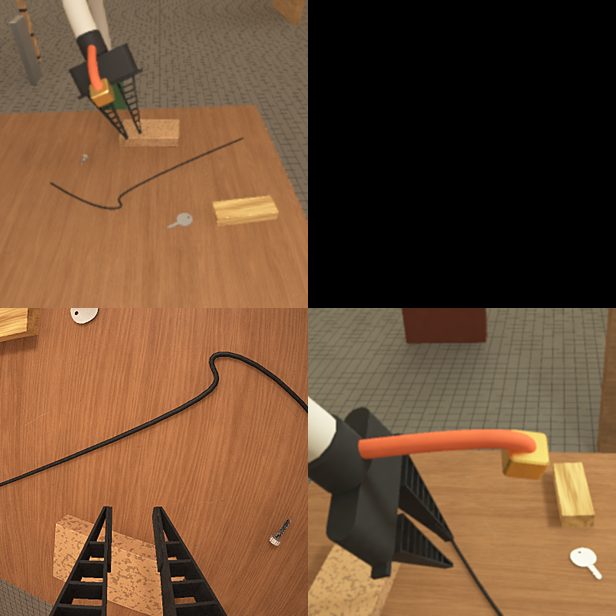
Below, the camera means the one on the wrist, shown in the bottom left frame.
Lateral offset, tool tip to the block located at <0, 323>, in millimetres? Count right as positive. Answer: -130
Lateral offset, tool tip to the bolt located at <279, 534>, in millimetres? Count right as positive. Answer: 139
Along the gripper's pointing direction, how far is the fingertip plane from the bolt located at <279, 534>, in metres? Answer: 0.019
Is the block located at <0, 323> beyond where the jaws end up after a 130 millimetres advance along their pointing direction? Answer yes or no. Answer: Yes.
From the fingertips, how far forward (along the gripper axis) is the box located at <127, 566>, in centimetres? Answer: 2.9
